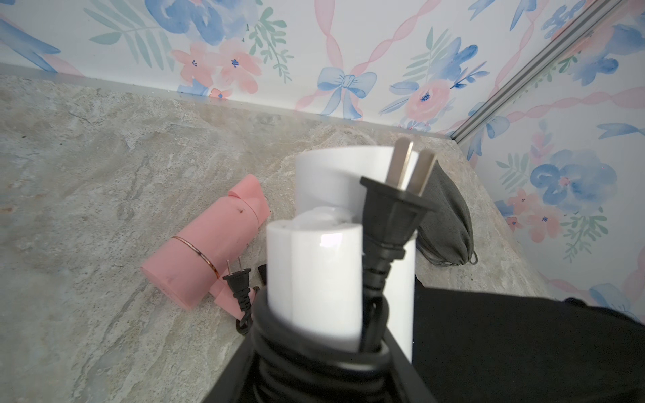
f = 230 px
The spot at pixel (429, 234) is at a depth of 434 mm.
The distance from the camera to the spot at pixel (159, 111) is 369 mm.
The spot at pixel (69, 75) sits 343 mm from the camera.
